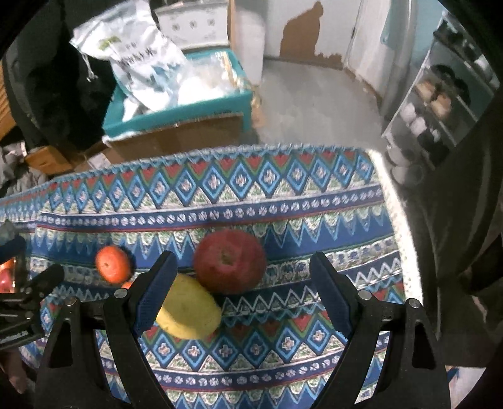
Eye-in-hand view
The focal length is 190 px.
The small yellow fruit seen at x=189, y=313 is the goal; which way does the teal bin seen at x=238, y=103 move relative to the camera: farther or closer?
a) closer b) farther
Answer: a
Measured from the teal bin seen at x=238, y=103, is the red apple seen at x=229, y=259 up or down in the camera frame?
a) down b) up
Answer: a
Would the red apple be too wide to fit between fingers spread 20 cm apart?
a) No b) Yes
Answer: a
